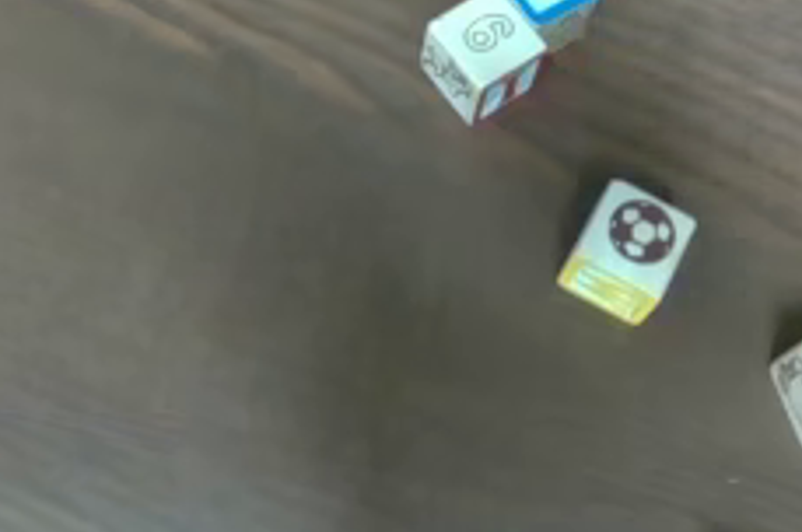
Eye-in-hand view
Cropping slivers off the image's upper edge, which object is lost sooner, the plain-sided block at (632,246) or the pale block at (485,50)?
the pale block
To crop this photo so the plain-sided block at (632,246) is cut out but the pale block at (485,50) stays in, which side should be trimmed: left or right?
right
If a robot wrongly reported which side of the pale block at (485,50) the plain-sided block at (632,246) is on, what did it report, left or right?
left
